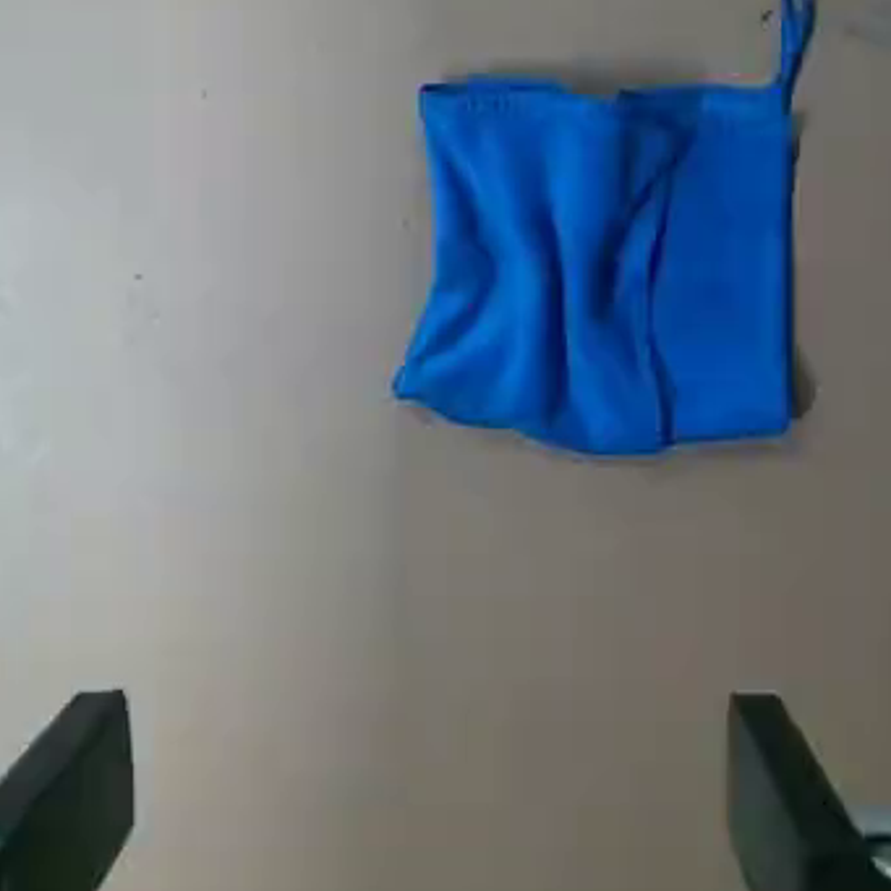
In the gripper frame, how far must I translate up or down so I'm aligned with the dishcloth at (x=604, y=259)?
Up: 6.1 cm.
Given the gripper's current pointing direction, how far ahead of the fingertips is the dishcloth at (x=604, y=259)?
25.3 cm.
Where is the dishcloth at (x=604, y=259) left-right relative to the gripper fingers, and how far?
Right: 5.2 cm.
